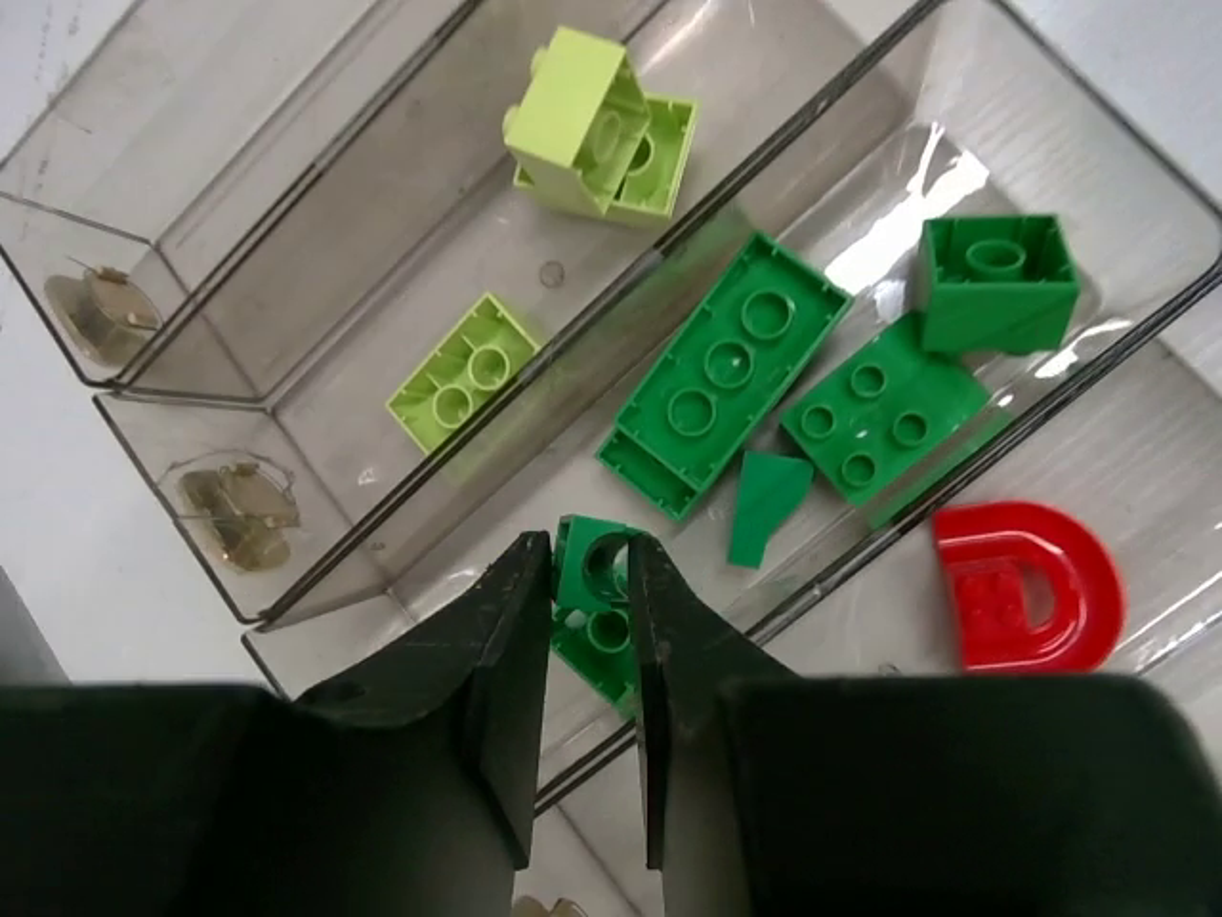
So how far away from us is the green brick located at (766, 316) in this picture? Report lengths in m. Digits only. 0.200
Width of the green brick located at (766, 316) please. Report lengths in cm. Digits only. 3.2
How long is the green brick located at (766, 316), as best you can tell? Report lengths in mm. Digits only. 76
